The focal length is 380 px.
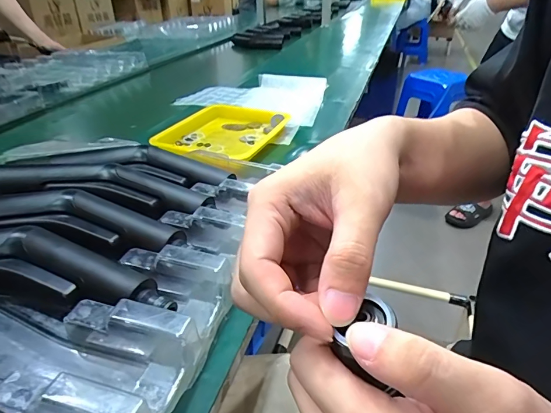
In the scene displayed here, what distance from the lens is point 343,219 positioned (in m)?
0.173

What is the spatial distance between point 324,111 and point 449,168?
0.585 metres

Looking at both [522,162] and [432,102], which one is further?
[432,102]

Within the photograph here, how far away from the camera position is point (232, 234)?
323 mm

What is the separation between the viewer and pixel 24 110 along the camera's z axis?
775 millimetres

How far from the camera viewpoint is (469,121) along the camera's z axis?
31.7cm

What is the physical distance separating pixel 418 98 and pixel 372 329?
86.73 inches

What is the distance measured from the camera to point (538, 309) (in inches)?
9.04

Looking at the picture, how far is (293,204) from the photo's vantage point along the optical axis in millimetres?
187

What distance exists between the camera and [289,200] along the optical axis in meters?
0.186

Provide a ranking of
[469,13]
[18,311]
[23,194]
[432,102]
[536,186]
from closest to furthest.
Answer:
[536,186] < [18,311] < [23,194] < [469,13] < [432,102]

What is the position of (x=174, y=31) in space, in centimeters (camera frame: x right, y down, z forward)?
(-41.9, -72.6, 163.6)

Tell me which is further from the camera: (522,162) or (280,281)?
(522,162)

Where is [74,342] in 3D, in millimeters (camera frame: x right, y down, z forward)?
(-121, 82, 232)

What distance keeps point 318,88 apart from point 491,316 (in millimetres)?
840

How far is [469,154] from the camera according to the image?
29.8 cm

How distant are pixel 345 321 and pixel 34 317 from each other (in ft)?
0.683

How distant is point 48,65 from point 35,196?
0.919m

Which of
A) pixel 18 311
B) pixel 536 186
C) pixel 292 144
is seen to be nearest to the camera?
pixel 536 186

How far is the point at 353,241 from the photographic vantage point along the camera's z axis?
0.164m

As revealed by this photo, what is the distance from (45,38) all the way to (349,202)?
1594 millimetres

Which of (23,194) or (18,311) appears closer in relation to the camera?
(18,311)

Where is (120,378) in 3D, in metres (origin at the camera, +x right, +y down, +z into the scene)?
(-0.090, 0.101, 0.223)
